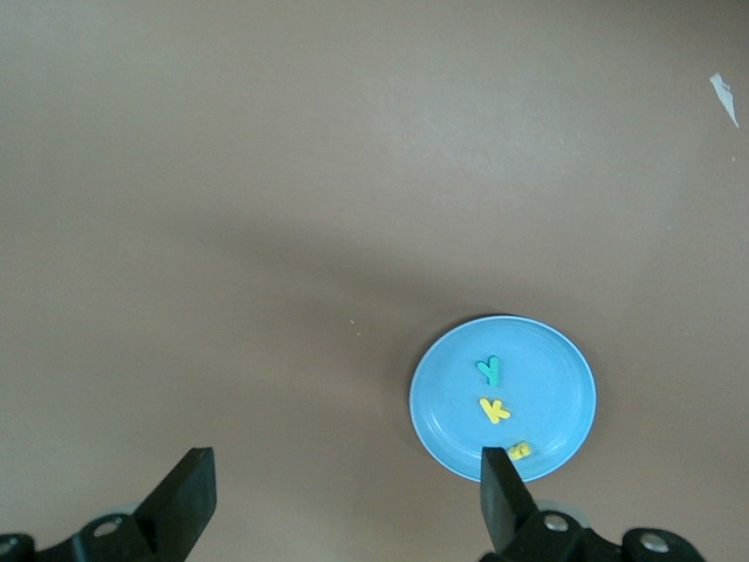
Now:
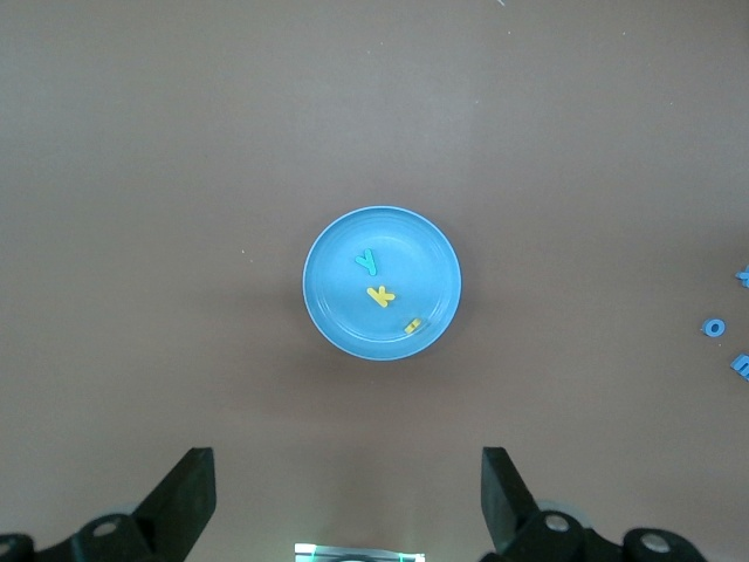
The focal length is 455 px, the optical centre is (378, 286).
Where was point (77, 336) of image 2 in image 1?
[145, 363]
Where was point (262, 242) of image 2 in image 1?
[377, 318]
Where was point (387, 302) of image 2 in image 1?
[499, 419]
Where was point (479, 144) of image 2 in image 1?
[656, 273]
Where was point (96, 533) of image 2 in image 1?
on the gripper
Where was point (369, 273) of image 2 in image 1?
[488, 382]
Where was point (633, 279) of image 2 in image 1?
out of view
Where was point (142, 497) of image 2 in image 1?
on the gripper
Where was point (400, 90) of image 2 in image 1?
[585, 192]
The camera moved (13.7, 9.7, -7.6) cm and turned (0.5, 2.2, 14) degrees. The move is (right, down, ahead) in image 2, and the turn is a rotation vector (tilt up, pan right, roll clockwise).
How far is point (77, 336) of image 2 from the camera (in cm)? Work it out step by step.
In image 1: (145, 363)
Lens distortion: small
Corrected for the turn = (145, 363) rotated by (-0.5, -2.2, -14) degrees = (149, 426)
Disparity in y = 426 - 336 = 90 px
Pixels from centre = 426 - 286 = 140 px
Depth = (focal length * move down - pixels from centre * move ahead) / disparity = (455 * 9.7 - 140 * (-7.6)) / 90 = (4413.5 - (-1064)) / 90 = 5477.5 / 90 = 60.9 cm
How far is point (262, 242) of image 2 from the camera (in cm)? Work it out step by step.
In image 1: (377, 318)
Lens distortion: small
Corrected for the turn = (377, 318) rotated by (-0.5, -2.2, -14) degrees = (368, 323)
Disparity in x = 368 - 262 = 106 px
Pixels from centre = 368 - 378 = -10 px
Depth = (focal length * move right - pixels from centre * move ahead) / disparity = (455 * 13.7 - (-10) * (-7.6)) / 106 = (6233.5 - 76) / 106 = 6157.5 / 106 = 58.1 cm
